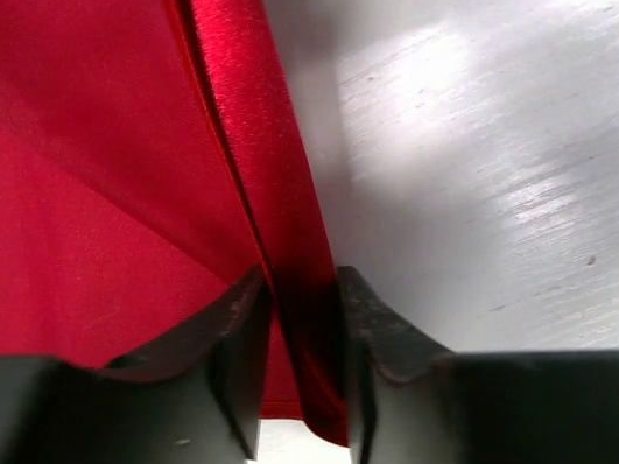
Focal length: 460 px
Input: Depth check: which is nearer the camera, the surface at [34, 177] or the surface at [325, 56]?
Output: the surface at [325, 56]
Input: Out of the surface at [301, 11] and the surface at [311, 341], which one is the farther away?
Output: the surface at [311, 341]
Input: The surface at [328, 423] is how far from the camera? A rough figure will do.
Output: 7 in
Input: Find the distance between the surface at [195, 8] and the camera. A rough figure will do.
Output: 5 in
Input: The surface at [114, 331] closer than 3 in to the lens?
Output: no
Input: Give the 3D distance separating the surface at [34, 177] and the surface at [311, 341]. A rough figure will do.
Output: 5 in
